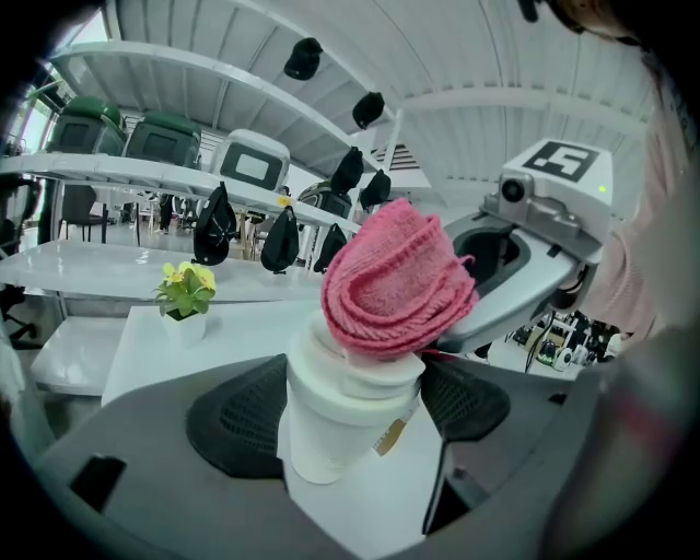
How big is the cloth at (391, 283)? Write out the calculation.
True size ≈ 5.4 cm
Edge pixels: (353, 239), (438, 337)
Size in pixels = √((438 - 353)² + (337 - 239)²) = 130 px
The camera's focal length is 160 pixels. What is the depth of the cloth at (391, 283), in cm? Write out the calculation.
Distance = focal length × true size / size in pixels = 160 × 5.4 / 130 = 6.6 cm
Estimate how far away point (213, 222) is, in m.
0.41
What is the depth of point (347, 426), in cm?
6.5
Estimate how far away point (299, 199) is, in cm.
102.6
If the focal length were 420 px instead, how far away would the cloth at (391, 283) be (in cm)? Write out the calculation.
Distance = focal length × true size / size in pixels = 420 × 5.4 / 130 = 17.4 cm
